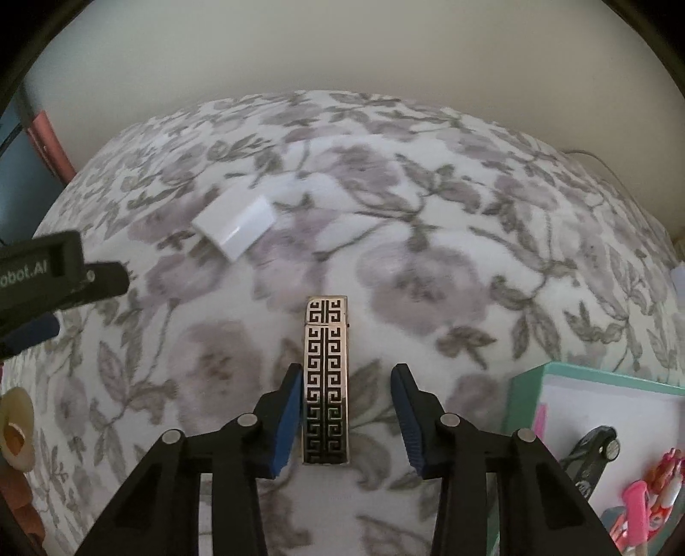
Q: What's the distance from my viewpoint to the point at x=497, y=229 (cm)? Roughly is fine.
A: It's about 16cm away.
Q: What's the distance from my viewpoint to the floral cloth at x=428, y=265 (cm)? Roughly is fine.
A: It's about 15cm away.
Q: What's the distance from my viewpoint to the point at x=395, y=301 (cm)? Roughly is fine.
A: It's about 14cm away.
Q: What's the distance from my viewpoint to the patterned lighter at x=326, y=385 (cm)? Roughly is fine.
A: It's about 11cm away.
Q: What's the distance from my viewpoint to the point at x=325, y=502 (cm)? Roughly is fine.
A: It's about 10cm away.
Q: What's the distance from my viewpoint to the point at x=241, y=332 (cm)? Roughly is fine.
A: It's about 14cm away.
